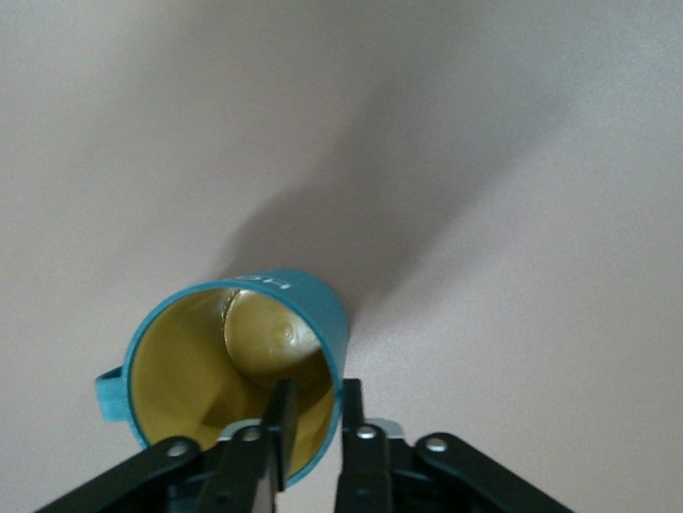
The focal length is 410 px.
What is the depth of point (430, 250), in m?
0.24
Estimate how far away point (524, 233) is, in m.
0.24
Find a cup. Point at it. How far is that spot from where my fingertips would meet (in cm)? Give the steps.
Where the fingertips would meet: at (316, 408), depth ≈ 16.4 cm
Cup: at (209, 353), depth ≈ 22.4 cm
Forward = object depth − fingertip depth = 22.4 − 16.4 = 6.0 cm
Right of the fingertips ≈ -6.2 cm
Down from the fingertips ≈ -0.8 cm
Distance = √(forward² + right² + down²) = √(6.0² + (-6.2)² + (-0.8)²) = 8.7 cm
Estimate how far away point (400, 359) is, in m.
0.24
